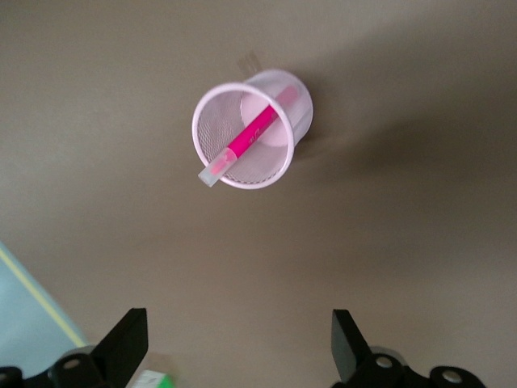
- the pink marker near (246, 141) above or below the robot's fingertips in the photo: above
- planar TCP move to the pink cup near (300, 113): 4.5 cm right, 12.6 cm up
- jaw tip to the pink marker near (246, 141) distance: 16.0 cm
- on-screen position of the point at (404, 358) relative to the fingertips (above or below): below
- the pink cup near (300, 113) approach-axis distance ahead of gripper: 12.4 cm
